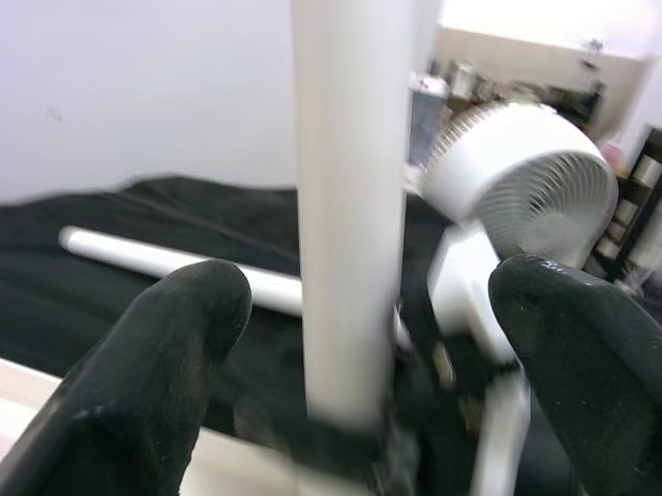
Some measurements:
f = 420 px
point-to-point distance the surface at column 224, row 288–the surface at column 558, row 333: 6 centimeters
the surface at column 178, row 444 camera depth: 7 centimeters
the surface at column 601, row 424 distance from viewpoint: 7 centimeters
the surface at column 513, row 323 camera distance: 9 centimeters
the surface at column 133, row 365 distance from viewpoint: 6 centimeters
